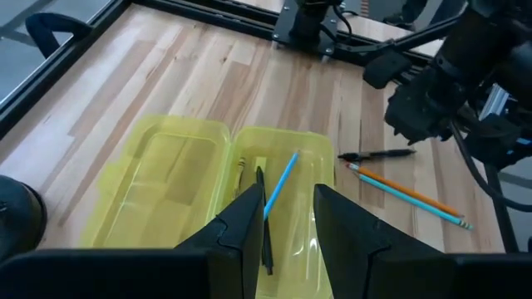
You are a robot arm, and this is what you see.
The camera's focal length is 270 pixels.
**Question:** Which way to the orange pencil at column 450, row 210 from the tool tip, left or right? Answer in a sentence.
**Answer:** The orange pencil at column 450, row 210 lies to the gripper's right.

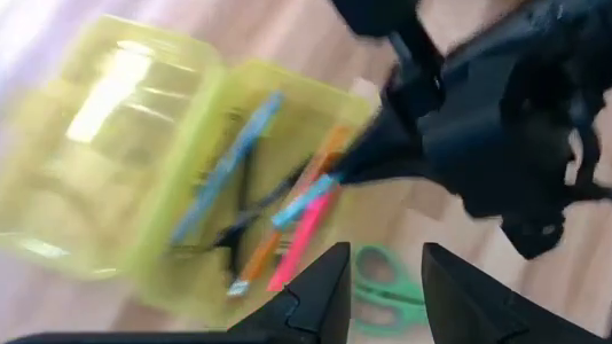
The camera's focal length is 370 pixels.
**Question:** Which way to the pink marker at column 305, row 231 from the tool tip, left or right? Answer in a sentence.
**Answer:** The pink marker at column 305, row 231 lies to the gripper's left.

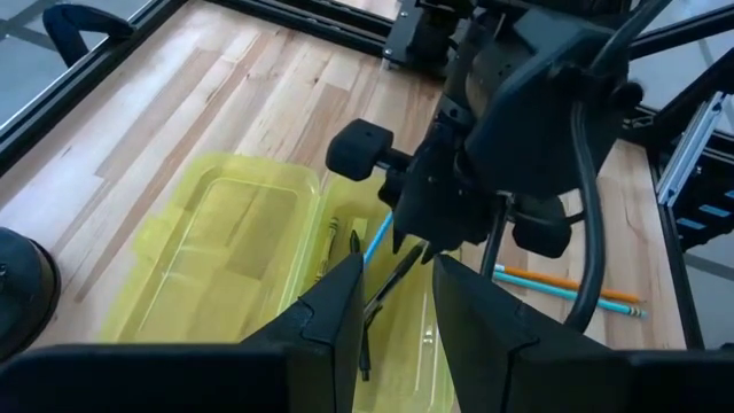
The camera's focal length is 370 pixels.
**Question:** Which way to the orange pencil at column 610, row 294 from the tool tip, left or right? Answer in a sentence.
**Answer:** The orange pencil at column 610, row 294 lies to the gripper's right.

